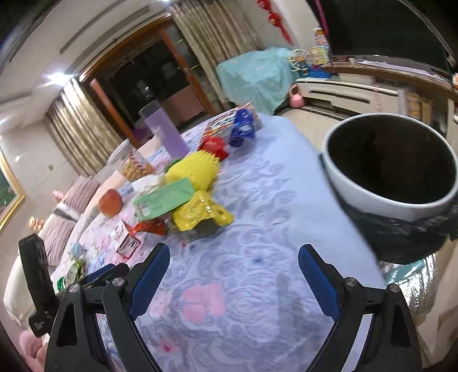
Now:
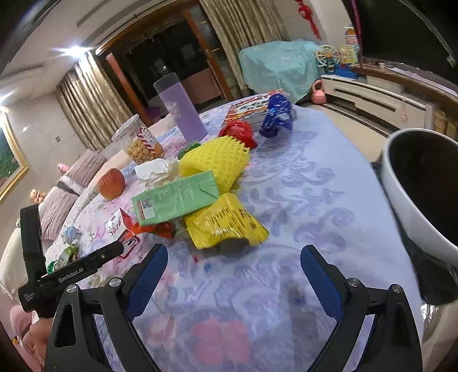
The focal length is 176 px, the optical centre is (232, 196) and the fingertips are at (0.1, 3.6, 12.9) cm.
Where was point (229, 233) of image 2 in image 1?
[203, 216]
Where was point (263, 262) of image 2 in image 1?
[231, 238]
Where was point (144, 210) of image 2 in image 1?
[143, 209]
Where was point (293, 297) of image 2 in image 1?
[253, 258]
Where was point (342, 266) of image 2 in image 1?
[288, 232]
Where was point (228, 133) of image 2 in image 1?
[203, 148]
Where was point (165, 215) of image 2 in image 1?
[158, 211]
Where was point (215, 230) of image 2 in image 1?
[193, 217]
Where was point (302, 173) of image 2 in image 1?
[260, 170]
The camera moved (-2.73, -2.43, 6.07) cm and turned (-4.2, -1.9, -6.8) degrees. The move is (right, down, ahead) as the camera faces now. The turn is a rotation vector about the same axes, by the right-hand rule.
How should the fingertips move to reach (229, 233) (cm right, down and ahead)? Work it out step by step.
Same point in image 1: (203, 216)
Lens distortion: small
Corrected for the turn = (203, 216) rotated by (4.2, 1.9, 6.8) degrees = (208, 200)
Disparity in y = 200 - 233 = -33 px
Pixels from centre = 200 - 196 = 4 px
Depth = (focal length · move down - pixels from centre · move ahead) / disparity = (176 · (-2.43) - 4 · 6.07) / (-33) = (-427.68 - 24.28) / (-33) = -451.96 / (-33) = 13.7 cm
Right of the camera = (x - centre x) · depth / focal length = (229 - 232) · 13.7 / 176 = -0.2 cm
Down from the camera = (y - centre y) · depth / focal length = (233 - 196) · 13.7 / 176 = 2.9 cm
From the fingertips = (right, down, depth) - fingertips = (-0.2, 2.9, 13.7) - (0.1, 3.6, 12.9) = (-0.3, -0.7, 0.8) cm
Between the fingers? maybe
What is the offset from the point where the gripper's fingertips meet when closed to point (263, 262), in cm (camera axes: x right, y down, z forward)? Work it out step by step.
Same point in image 1: (231, 238)
Lens distortion: too large to triangulate
Estimated depth ≈ 14.5 cm
Right of the camera ≈ 2.7 cm
Down from the camera ≈ 5.8 cm
From the fingertips = (right, down, depth) - fingertips = (2.7, 5.8, 14.5) - (0.1, 3.6, 12.9) = (2.6, 2.2, 1.6) cm
Between the fingers? no
